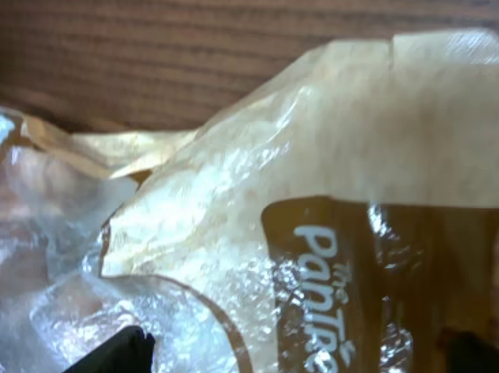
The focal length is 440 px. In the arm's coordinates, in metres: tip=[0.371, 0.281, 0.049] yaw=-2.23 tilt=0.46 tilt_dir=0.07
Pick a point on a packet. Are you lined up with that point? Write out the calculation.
Packet: pixel (292, 248)
Where the gripper would land: (352, 294)
Gap right in the picture ≈ -0.018 m
Gap up in the picture ≈ 0.014 m
Picture right, in the arm's axes = (cos(yaw), sin(yaw)) = (cos(-2.23), sin(-2.23)) = (-0.612, -0.790)
Picture up, in the arm's axes = (-sin(yaw), cos(yaw)) = (0.790, -0.612)
Move = gap right · picture right + gap up · picture up = -0.018 · (-0.612, -0.790) + 0.014 · (0.790, -0.612) = (0.022, 0.006) m
New position = tip + move = (0.371, 0.281) + (0.022, 0.006) = (0.393, 0.287) m
Distance to move = √(0.022² + 0.006²) = 0.023 m
Lined up (within 0.02 m)? 0.023 ≥ 0.02, so no
